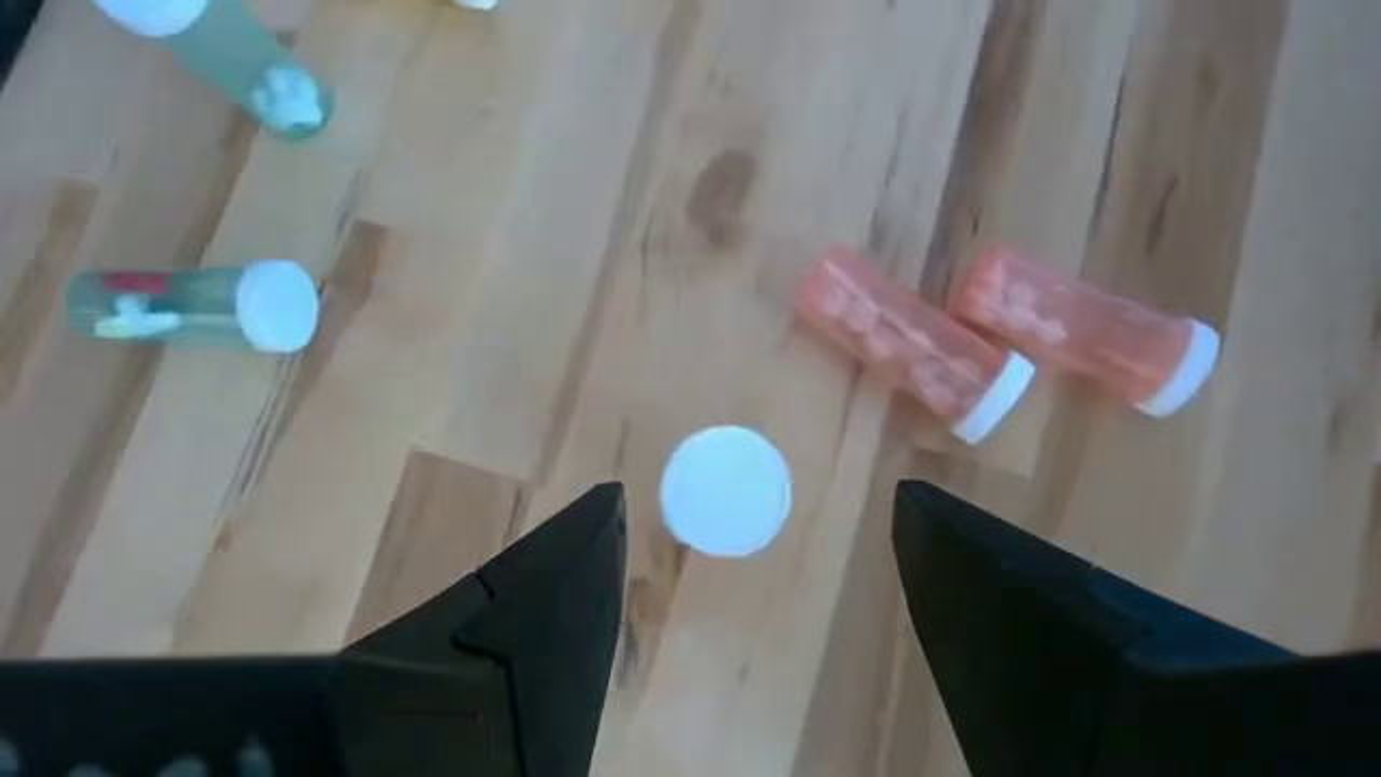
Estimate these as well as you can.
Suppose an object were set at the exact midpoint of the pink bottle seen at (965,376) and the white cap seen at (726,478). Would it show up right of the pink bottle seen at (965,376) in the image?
No
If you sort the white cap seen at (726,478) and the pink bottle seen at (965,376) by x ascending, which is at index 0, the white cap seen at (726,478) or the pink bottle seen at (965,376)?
The white cap
